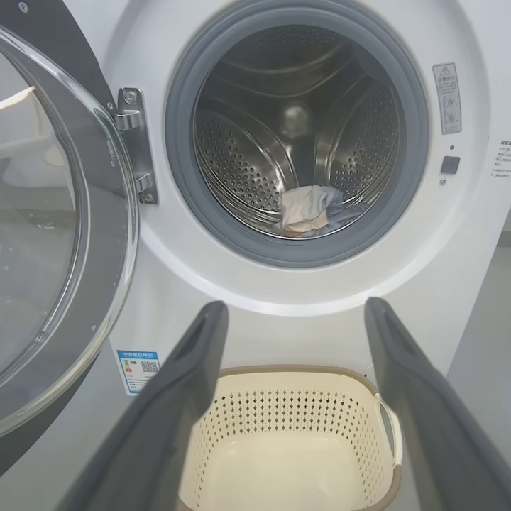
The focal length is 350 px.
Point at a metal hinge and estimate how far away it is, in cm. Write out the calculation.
Location: (130, 105)
Opposite edges: (124, 88), (142, 202)
Size in pixels = √((142 - 124)² + (202 - 88)²) = 115 px
Real size ≈ 13.5 cm
Depth = focal length · real size / size in pixels = 350 · 13.5 / 115 = 41.1 cm
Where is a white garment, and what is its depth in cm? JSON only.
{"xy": [307, 199], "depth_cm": 61.0}
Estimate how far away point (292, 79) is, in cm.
68.0
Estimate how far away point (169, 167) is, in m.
0.432
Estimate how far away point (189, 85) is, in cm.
38.5
